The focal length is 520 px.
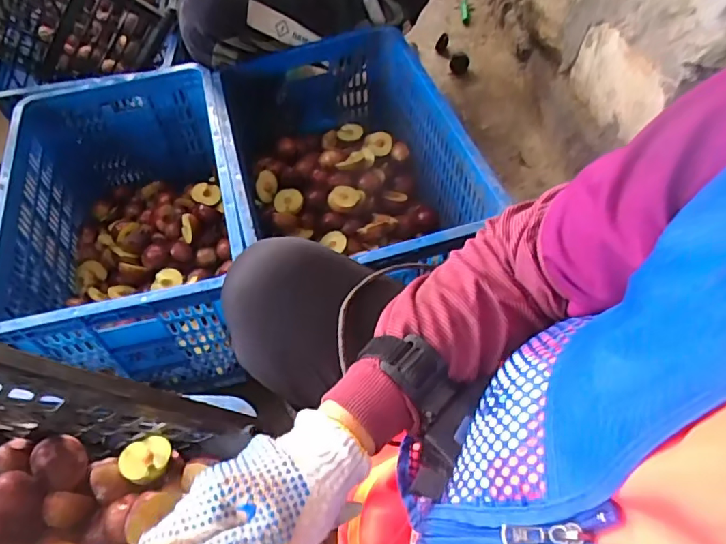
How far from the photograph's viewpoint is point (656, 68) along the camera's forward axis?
2.790ft

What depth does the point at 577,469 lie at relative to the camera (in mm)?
238

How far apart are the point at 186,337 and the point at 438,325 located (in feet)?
1.784

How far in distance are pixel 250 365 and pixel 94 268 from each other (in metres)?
0.625

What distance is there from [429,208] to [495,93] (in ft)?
1.715

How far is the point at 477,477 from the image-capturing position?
0.288 m

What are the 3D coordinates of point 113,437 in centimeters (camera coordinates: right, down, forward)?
(-30.5, 20.2, 60.8)

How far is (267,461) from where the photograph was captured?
0.294 meters

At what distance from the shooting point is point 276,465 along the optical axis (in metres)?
0.292

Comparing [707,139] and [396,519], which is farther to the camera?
[396,519]

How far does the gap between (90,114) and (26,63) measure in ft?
0.642

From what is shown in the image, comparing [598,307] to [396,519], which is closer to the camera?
[598,307]

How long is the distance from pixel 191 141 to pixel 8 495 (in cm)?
82.3

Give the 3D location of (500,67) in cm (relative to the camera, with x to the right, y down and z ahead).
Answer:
(36.2, -54.5, 142.9)

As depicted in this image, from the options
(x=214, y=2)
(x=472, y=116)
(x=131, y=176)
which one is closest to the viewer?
(x=214, y=2)

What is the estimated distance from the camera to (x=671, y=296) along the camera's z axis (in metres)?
0.225

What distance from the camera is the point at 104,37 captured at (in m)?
1.069

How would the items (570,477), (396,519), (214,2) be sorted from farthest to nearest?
1. (214,2)
2. (396,519)
3. (570,477)

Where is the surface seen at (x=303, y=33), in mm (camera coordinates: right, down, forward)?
(-117, -456, 994)

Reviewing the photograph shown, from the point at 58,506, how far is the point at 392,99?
0.954 meters

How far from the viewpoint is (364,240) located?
3.155ft

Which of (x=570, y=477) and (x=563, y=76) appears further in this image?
(x=563, y=76)

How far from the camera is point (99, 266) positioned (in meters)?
0.976
